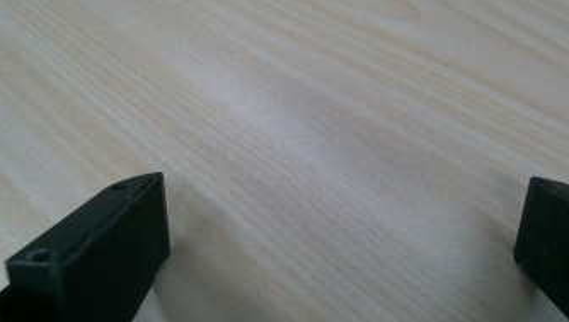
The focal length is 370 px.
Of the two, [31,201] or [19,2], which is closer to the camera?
[31,201]

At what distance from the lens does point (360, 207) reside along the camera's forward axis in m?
0.104

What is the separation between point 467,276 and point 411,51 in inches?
3.04

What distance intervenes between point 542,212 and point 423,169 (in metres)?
0.037

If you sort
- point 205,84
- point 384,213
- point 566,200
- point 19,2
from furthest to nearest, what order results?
1. point 19,2
2. point 205,84
3. point 384,213
4. point 566,200

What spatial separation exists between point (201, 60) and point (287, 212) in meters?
0.064

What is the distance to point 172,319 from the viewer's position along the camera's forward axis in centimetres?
9.3

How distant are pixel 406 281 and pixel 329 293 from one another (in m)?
0.020

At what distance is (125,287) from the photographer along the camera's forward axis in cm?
6.7

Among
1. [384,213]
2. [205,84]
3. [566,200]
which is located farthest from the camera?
[205,84]

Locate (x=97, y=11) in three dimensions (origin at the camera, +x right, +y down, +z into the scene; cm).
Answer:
(-7.2, -5.8, 14.6)

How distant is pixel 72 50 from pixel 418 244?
0.134 meters

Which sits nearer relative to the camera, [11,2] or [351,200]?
[351,200]

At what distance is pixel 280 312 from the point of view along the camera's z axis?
9.2 cm

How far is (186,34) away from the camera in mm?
137

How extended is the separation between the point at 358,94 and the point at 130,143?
0.244 ft

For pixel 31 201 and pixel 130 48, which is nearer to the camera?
pixel 31 201

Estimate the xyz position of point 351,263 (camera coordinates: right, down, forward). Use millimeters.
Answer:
(18, 27, 97)

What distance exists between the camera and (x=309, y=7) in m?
0.141

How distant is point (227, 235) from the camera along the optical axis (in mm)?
102

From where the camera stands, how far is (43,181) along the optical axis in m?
0.113

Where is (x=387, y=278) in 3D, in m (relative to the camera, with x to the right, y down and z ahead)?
(0.027, 0.030, 0.094)

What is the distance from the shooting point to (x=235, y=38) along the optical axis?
13.5 centimetres
